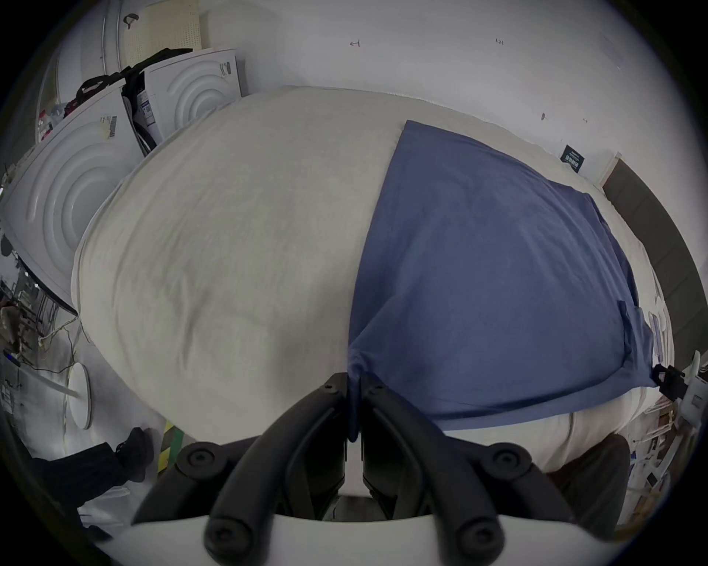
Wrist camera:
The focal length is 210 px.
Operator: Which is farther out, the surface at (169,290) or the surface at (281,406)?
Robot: surface at (169,290)
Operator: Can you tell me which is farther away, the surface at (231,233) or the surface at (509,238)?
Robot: surface at (509,238)
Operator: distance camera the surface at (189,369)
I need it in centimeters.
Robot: 12.3
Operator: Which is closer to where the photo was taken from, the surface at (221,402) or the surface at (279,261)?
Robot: surface at (221,402)
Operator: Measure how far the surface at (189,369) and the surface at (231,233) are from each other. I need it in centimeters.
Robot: 13.3
